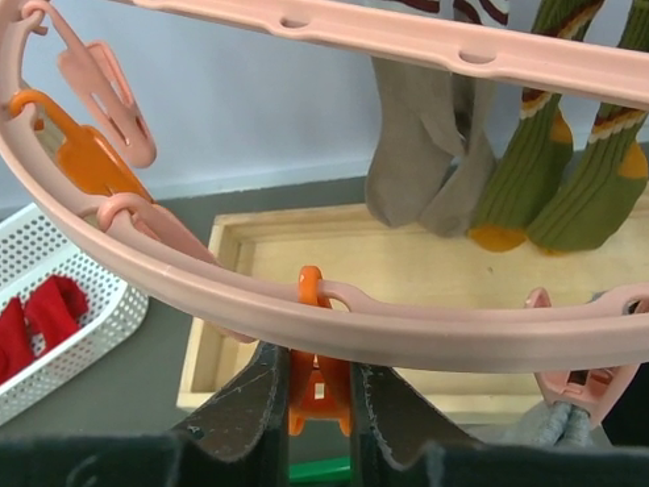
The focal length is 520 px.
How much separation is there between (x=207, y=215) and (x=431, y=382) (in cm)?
39.0

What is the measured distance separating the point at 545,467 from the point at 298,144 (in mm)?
675

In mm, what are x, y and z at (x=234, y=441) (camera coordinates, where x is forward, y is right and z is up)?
(70, -12, -27)

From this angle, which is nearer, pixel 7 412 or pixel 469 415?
pixel 469 415

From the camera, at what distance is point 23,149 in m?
0.144

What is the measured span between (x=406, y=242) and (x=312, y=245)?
116mm

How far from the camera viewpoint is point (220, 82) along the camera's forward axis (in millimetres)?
606

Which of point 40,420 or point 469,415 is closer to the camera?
point 469,415

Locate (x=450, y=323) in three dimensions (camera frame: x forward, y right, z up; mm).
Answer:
(95, 23, -15)

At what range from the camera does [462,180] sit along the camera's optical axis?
0.491 meters

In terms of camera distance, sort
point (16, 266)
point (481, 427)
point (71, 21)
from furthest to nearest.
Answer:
point (16, 266)
point (71, 21)
point (481, 427)

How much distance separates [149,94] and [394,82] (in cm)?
34.3

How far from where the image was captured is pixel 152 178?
773 millimetres

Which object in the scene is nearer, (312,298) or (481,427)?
(312,298)

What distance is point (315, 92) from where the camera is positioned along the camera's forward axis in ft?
2.002

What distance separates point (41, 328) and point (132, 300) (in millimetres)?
129

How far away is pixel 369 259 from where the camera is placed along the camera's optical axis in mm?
614

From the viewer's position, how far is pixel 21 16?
7.42 inches

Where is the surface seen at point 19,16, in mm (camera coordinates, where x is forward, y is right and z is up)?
(188, -108, 81)

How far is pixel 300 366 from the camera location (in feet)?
0.386

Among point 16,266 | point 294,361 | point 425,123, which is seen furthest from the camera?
point 16,266

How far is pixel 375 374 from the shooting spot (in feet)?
0.335

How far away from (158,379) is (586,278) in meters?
0.497
